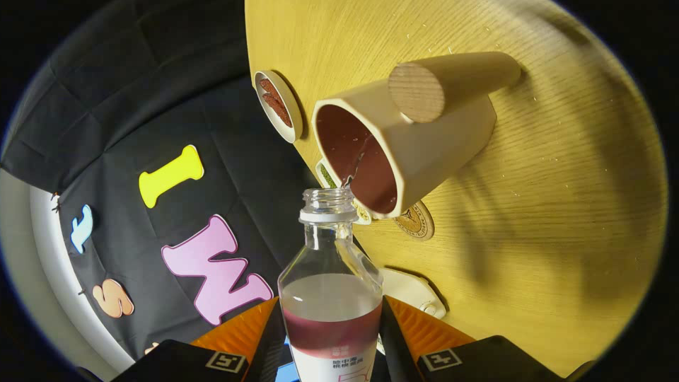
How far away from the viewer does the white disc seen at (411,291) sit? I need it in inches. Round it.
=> 14 in
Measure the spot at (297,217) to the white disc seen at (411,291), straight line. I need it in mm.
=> 450 mm
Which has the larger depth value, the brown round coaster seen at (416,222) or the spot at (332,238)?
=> The brown round coaster seen at (416,222)
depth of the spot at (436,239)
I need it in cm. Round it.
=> 31 cm
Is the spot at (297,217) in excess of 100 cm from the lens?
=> No
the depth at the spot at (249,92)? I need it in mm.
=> 810 mm
